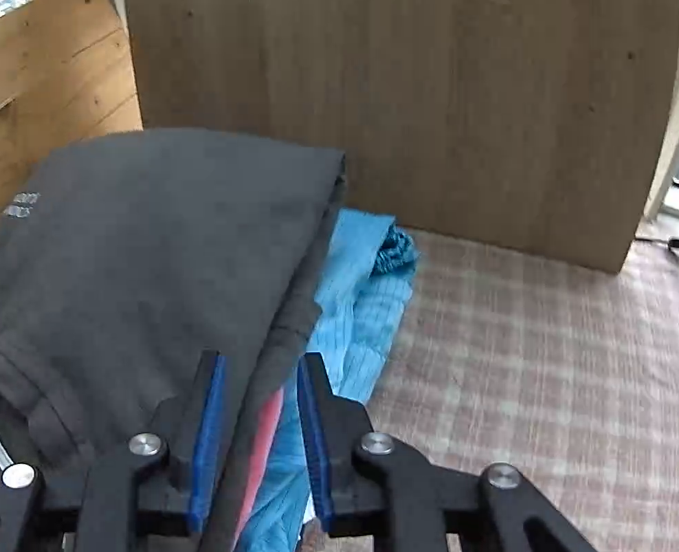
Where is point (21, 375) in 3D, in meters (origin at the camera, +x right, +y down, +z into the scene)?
(-0.135, 0.046, 0.143)

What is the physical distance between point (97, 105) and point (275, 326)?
1.388ft

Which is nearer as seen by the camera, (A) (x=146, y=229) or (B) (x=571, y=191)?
(A) (x=146, y=229)

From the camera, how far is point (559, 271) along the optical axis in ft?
1.24

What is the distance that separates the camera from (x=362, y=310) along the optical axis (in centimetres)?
25.0

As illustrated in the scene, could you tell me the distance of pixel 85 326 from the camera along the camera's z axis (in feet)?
0.54

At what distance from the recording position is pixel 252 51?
355mm

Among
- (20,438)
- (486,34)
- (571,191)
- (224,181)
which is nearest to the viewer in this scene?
(20,438)

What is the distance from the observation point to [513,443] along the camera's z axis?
0.27m

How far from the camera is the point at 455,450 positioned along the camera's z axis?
0.27 meters

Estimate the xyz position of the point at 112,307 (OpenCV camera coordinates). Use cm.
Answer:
(-10.1, 1.5, 17.1)

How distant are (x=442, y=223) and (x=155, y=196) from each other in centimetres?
28.0

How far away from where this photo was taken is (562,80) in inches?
11.43

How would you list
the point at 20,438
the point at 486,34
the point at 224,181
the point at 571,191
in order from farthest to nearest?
the point at 571,191 > the point at 486,34 > the point at 224,181 > the point at 20,438

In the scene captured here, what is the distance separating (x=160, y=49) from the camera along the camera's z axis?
375 mm

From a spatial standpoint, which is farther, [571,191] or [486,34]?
[571,191]

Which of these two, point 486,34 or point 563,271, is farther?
point 563,271

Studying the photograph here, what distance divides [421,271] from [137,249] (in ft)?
0.85

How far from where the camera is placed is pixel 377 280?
26.4cm

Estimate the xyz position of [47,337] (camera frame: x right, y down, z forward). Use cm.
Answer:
(-13.0, 3.0, 15.8)

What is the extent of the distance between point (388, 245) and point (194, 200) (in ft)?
0.41

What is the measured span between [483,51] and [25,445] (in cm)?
40.3

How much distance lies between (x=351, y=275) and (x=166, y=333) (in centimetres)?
10.9
